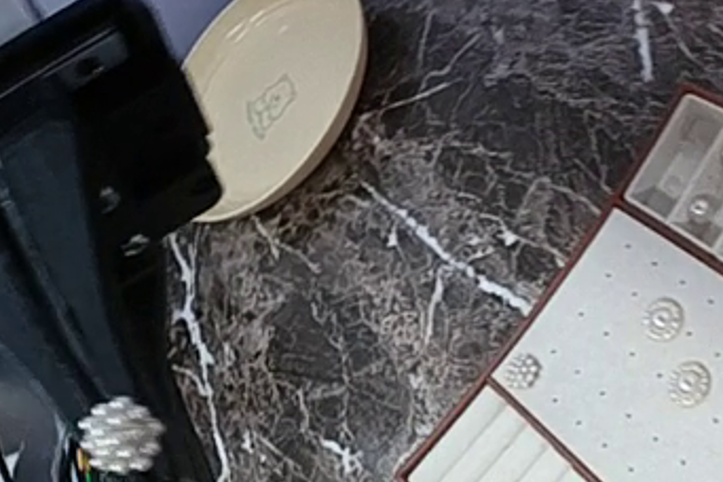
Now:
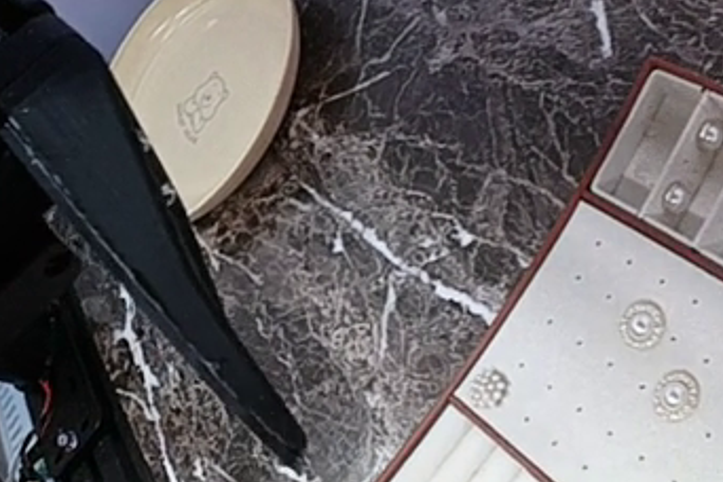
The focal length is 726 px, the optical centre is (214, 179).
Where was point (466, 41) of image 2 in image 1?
[520, 59]
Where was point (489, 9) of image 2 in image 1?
[543, 31]
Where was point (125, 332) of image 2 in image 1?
[184, 313]
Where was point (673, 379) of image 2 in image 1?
[687, 369]
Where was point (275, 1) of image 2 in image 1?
[345, 11]
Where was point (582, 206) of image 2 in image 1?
[615, 212]
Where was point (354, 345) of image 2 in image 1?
[401, 331]
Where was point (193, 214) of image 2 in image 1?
[257, 205]
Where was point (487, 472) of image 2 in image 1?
[516, 447]
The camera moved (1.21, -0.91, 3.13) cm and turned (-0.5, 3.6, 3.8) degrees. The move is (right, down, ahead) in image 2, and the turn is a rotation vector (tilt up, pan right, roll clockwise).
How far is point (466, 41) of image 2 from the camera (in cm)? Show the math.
Match in image 1: (520, 59)
Lens distortion: too large to triangulate
Estimated depth ≈ 34.0 cm
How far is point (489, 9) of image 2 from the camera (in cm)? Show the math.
Match in image 1: (543, 31)
Lens distortion: too large to triangulate
Estimated depth ≈ 33.3 cm
